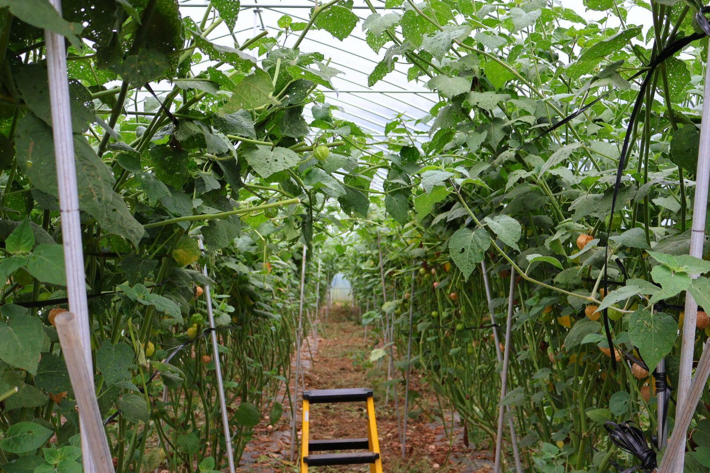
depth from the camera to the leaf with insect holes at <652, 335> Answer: About 1418 millimeters.
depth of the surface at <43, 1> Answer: About 1184 millimeters.
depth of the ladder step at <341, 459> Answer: About 3571 millimeters.
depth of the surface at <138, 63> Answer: About 1368 millimeters.
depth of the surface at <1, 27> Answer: About 1230 millimeters.
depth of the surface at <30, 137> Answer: About 1269 millimeters.
